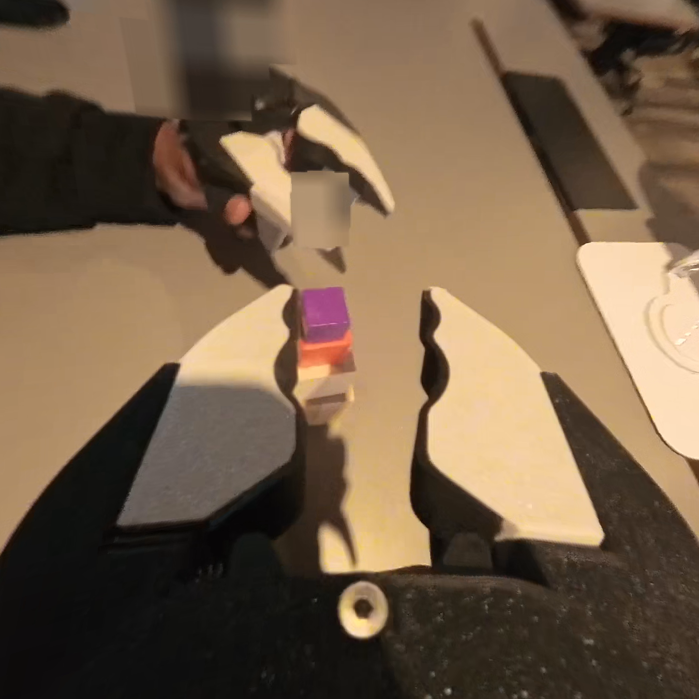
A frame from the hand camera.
Prompt: Between the point at (68, 398) and the point at (664, 461), which is further from where the shot was taken?
Response: The point at (664, 461) sits farther back.

Prompt: Estimate how far from the lens the point at (603, 48) is.
Response: It's about 229cm away.

Prompt: For this image, is the point at (519, 516) less than 8.7cm away from the camera? (yes/no)
Response: Yes.

Prompt: Please tell me the depth of the point at (538, 112) as seen from the camera.
Response: I'd say 52cm.

Prompt: Estimate how far the point at (603, 48) lies from the point at (255, 253) in the physical scene.
Response: About 303cm.

Prompt: camera to the point at (255, 253) longer than camera to the point at (239, 325)? (yes/no)
Response: Yes.

Prompt: If I drew a straight line from the point at (239, 325) to the point at (538, 112), how long would it be?
Response: 59cm

